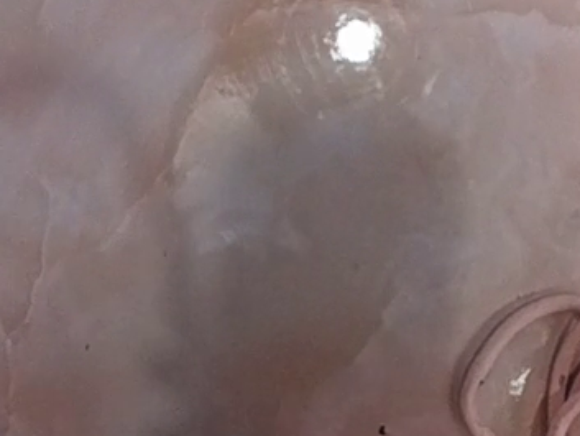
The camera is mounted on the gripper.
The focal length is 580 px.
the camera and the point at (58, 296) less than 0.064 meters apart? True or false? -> False.
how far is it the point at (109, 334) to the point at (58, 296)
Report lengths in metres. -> 0.011 meters.
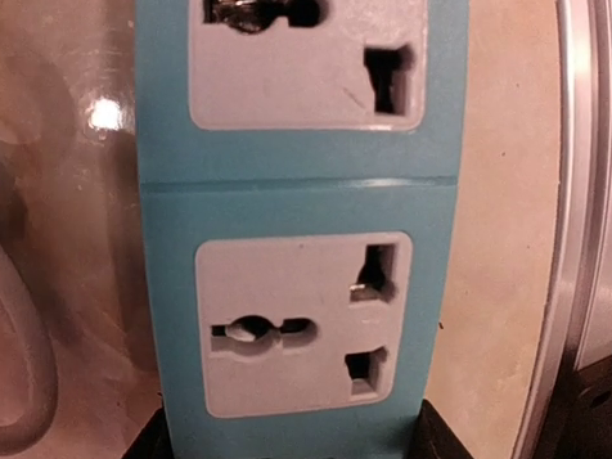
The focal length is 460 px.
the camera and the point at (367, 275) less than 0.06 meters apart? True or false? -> False.
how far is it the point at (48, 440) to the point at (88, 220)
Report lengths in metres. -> 0.070 meters.
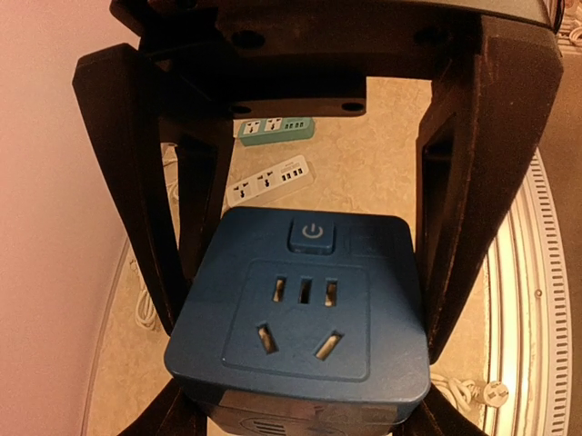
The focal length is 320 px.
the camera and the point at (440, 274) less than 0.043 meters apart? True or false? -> False.
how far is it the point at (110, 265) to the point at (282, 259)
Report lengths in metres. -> 0.707 meters.
